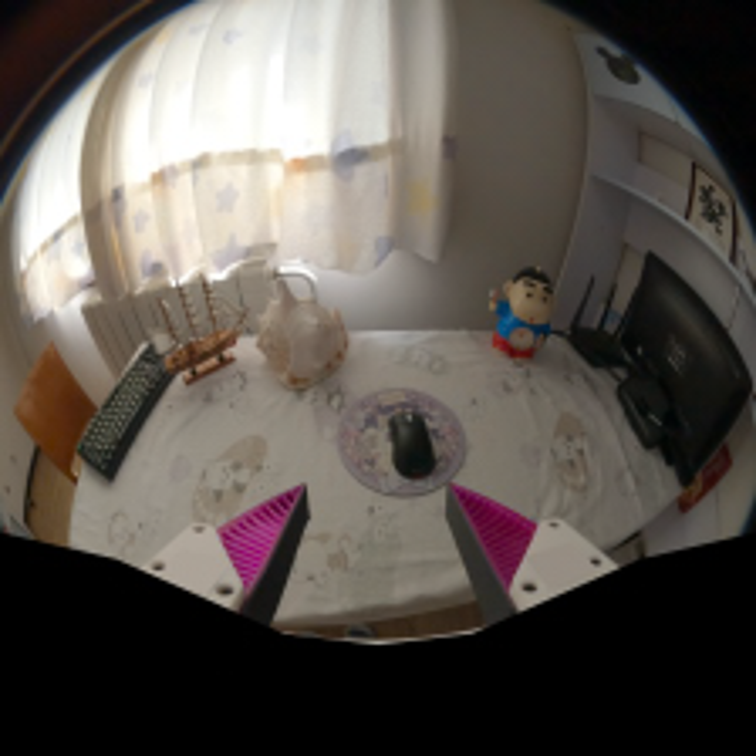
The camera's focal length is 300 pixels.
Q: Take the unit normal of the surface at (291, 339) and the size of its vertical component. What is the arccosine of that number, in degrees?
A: 62
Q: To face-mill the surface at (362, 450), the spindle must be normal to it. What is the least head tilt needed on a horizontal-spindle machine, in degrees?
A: 89
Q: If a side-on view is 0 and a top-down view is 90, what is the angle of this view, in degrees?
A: 46
